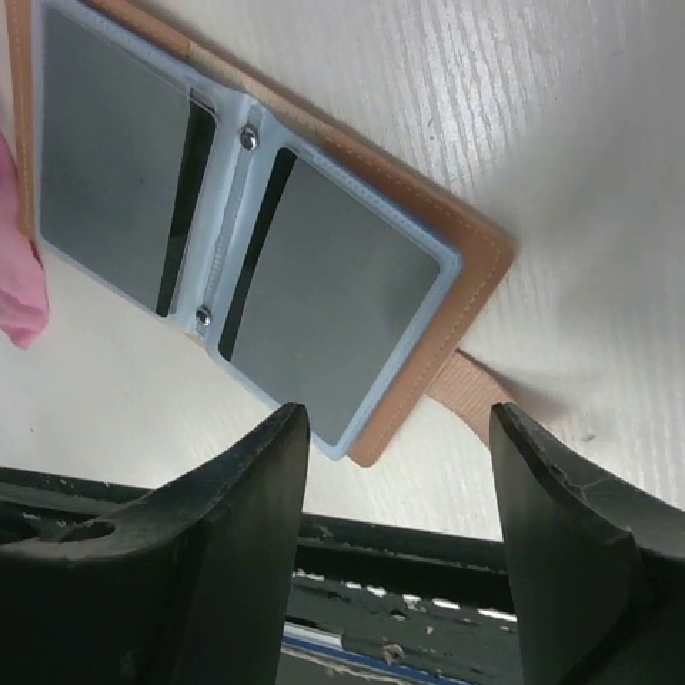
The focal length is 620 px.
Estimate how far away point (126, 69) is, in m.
0.163
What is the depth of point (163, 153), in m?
0.174
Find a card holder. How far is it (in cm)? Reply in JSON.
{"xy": [227, 207], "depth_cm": 17.7}
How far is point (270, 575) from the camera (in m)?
0.106
